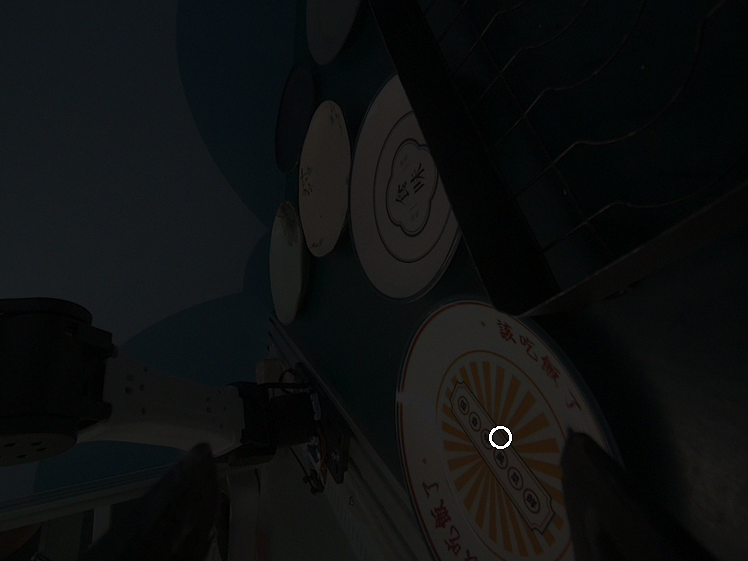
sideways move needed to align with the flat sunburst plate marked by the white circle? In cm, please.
right: 8.4
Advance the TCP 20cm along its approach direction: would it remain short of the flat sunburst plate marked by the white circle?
no
